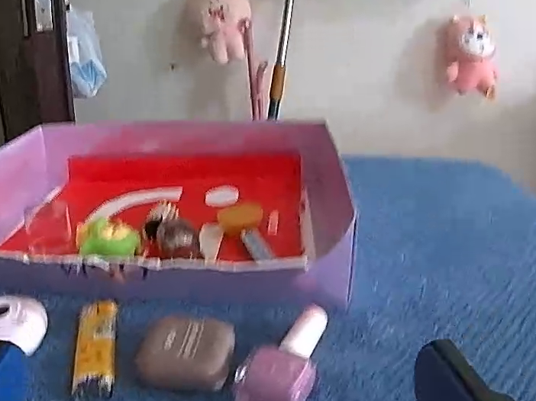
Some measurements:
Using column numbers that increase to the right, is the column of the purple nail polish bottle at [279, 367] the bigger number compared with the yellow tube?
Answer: Yes
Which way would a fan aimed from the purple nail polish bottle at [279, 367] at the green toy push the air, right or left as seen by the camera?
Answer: Left
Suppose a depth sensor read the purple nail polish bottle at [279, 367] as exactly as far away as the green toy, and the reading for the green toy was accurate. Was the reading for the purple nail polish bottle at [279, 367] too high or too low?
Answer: Too high
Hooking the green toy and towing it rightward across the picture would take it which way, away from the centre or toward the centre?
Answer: Toward the centre
